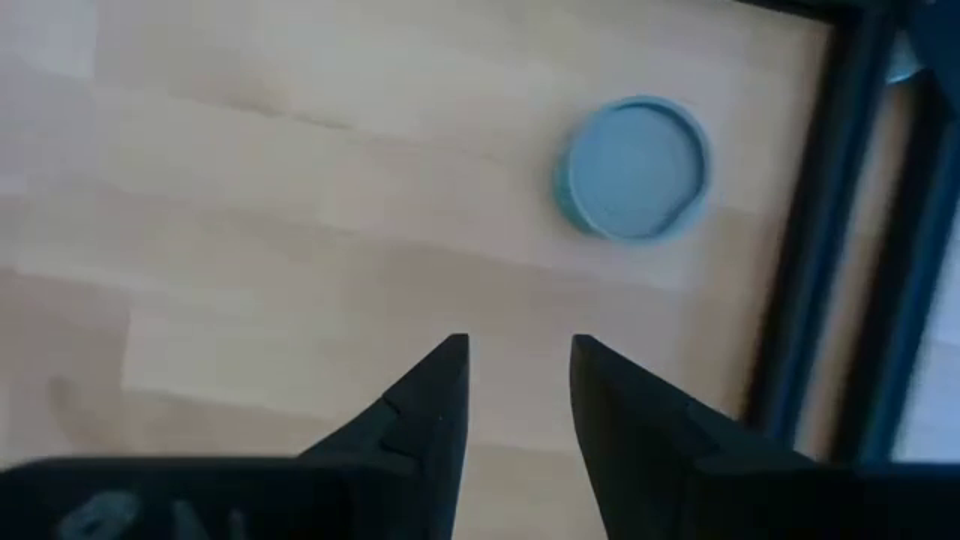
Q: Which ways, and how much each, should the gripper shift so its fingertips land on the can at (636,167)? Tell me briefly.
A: Approximately 6.0 cm right, 2.1 cm up and 12.4 cm forward.
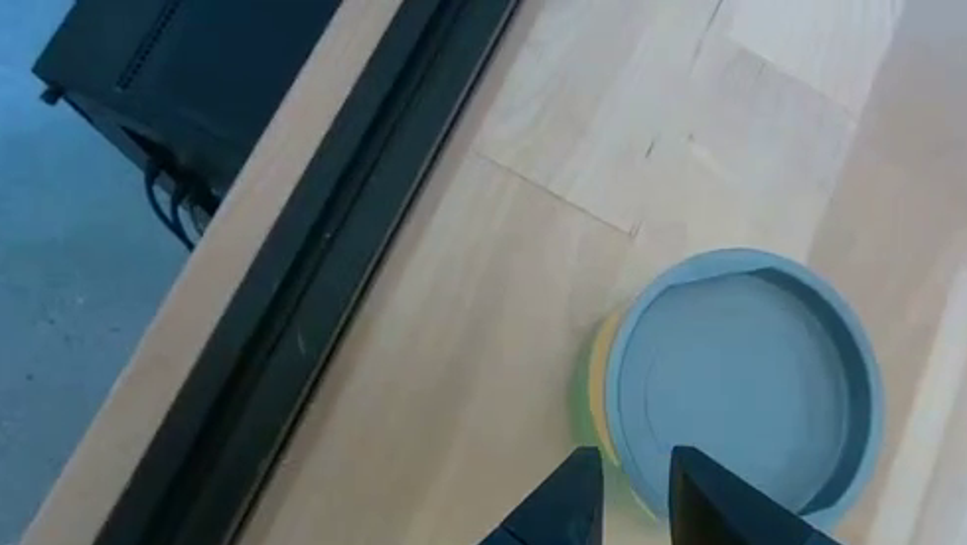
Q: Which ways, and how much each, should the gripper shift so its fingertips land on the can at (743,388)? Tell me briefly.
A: Approximately 2.7 cm right, 0.3 cm up and 3.2 cm forward.
